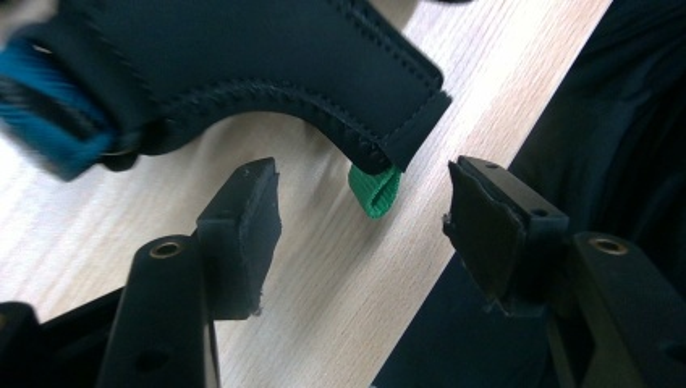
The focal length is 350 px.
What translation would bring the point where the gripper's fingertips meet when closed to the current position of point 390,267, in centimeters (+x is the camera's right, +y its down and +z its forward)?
(1.4, 3.3, 2.9)

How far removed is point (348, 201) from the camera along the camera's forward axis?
13.0 cm

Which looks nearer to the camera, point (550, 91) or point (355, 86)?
point (355, 86)

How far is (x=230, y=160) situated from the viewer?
120 mm

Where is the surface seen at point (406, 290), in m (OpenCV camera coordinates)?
(0.025, 0.038, 0.139)

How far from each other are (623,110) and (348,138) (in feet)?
0.661

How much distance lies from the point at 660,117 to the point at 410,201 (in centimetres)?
18.2

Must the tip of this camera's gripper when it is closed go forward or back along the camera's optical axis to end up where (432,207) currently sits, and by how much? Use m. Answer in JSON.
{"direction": "forward", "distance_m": 0.029}

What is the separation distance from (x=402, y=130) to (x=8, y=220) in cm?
12.4

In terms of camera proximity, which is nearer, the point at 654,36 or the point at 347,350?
the point at 347,350

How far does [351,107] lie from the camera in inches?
3.49

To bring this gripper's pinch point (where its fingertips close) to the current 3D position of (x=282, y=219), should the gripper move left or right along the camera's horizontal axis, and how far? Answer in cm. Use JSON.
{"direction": "left", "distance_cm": 2.6}

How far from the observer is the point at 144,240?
0.118 metres

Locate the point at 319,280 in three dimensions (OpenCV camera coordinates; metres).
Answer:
(-0.009, 0.032, 0.132)

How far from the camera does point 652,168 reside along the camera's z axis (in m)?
0.200

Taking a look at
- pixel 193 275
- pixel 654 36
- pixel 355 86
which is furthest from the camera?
pixel 654 36

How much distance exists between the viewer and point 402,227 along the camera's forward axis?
0.445 feet

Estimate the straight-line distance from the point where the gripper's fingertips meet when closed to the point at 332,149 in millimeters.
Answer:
23

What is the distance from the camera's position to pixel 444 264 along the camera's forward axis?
14.1 cm

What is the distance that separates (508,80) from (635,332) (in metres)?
0.109

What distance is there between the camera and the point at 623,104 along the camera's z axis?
20.5 centimetres

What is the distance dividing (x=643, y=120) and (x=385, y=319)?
0.639 ft

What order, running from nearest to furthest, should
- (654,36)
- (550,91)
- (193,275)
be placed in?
(193,275)
(550,91)
(654,36)

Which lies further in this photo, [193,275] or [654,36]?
[654,36]

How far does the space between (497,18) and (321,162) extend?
0.087 m

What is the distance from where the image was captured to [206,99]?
6.9cm

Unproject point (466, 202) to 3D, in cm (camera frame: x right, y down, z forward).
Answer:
(3.4, 0.2, 9.8)
